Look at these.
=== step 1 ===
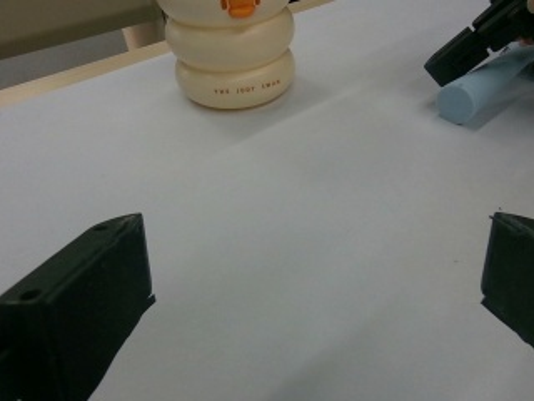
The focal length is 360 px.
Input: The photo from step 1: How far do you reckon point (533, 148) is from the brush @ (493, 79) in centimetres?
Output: 5.9 cm.
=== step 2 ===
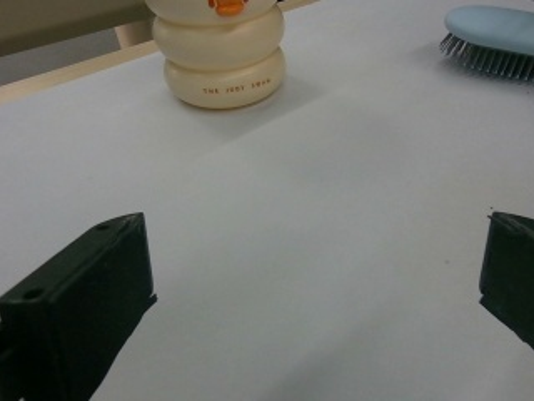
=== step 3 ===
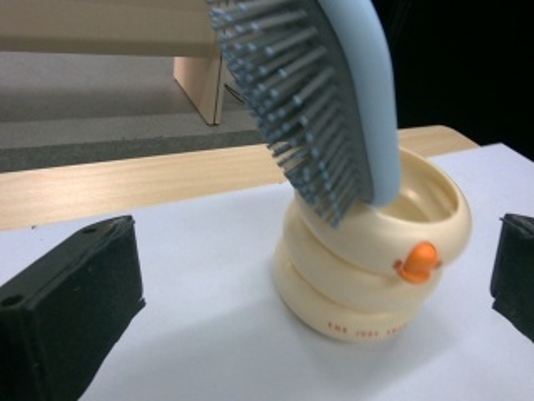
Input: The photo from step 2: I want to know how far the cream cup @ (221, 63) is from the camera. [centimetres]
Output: 26.4 cm.
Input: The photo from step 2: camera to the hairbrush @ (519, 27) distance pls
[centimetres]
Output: 29.4 cm.
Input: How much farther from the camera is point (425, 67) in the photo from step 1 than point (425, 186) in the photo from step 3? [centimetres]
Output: 4.9 cm.
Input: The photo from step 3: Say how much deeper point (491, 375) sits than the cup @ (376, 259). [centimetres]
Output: 5.4 cm.
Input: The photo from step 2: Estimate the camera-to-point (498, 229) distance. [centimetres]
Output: 8.0 cm.
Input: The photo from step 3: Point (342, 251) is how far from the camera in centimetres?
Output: 18.3 cm.
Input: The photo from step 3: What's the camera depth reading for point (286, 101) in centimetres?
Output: 11.4 cm.
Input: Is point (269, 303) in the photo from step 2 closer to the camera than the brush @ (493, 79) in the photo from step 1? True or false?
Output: True.
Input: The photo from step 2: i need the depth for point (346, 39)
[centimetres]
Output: 39.8 cm.
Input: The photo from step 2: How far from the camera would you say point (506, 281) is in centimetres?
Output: 7.8 cm.
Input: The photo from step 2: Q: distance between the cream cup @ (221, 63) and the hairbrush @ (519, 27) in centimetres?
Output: 25.4 cm.
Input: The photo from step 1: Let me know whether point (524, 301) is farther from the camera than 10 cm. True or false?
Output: False.
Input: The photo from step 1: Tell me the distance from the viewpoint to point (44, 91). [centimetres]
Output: 40.2 cm.
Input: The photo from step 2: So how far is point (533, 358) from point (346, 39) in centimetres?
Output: 35.4 cm.
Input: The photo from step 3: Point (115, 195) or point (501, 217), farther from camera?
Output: Point (501, 217).
